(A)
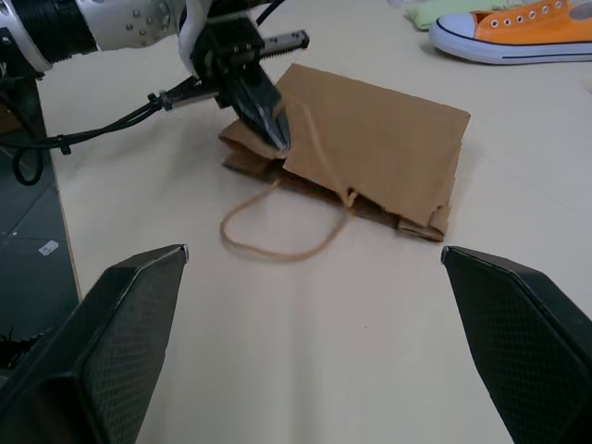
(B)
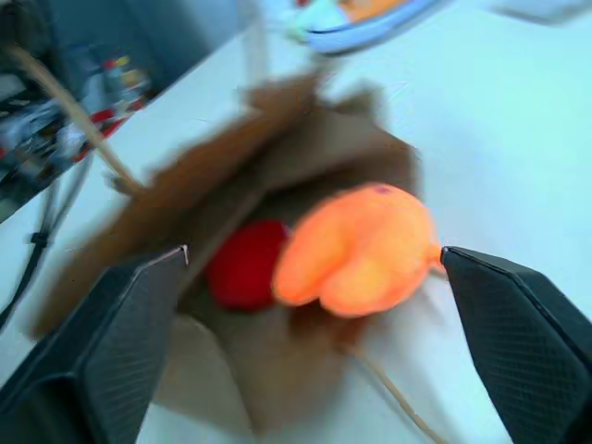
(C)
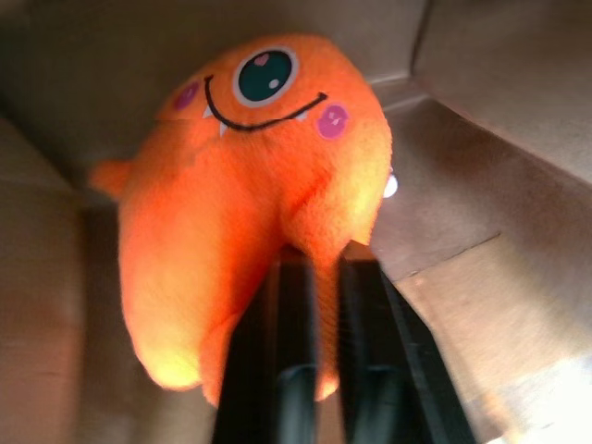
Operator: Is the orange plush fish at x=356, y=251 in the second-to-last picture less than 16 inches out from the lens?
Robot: yes
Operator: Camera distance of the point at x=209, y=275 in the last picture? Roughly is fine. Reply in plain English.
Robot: Depth: 4 inches.
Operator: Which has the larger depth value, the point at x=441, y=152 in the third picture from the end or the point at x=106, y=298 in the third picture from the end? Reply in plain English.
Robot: Farther: the point at x=441, y=152 in the third picture from the end
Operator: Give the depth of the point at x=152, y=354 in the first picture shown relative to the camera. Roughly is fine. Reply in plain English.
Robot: Close to 3 inches.
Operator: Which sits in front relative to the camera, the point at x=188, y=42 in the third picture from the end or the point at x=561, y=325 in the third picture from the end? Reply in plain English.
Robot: I'd say the point at x=561, y=325 in the third picture from the end.
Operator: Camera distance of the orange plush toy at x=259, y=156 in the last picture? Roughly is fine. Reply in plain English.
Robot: Estimated at 4 inches.
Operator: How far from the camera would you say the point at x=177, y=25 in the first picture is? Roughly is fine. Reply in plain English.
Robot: 11 inches or so.
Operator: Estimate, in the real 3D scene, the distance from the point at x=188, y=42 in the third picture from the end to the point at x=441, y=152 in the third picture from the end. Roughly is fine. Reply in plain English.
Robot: I'd say 8 inches.
